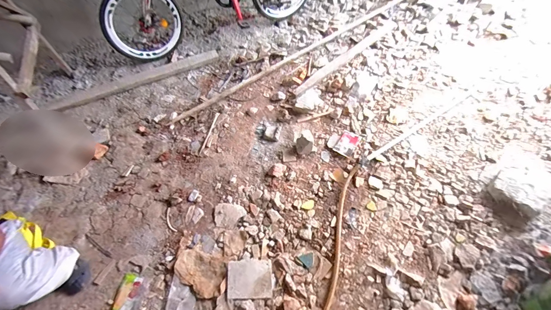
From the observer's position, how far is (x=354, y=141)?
5.234 ft

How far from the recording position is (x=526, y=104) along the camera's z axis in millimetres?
1648

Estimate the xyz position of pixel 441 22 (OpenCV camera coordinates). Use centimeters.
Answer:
(120.2, -96.3, 209.5)

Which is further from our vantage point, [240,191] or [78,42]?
[78,42]

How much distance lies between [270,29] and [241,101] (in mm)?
744

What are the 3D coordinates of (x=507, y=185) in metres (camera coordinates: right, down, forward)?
(1.023, 0.135, 1.274)

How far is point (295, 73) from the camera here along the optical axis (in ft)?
6.299

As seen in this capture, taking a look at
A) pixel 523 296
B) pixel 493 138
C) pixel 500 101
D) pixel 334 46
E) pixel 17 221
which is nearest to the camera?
pixel 523 296

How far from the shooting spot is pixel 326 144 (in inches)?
64.18

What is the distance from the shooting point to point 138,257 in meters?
1.361

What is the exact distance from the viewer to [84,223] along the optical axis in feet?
4.777

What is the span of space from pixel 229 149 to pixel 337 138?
61.9 centimetres

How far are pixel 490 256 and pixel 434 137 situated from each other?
63.6cm

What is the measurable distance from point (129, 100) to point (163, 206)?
85.3 centimetres

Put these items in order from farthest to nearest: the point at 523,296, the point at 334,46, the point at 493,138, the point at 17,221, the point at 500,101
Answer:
the point at 334,46 → the point at 500,101 → the point at 493,138 → the point at 17,221 → the point at 523,296

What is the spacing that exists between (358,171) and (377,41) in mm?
1076

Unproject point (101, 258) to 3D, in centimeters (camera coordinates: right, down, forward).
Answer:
(-82.6, 49.0, 137.2)

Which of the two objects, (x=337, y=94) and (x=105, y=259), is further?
(x=337, y=94)

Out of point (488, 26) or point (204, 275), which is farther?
point (488, 26)

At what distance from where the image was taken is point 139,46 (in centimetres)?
219.3

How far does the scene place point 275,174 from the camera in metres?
1.534

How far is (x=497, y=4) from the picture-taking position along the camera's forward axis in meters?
2.141

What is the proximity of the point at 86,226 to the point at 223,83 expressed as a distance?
1.157 m
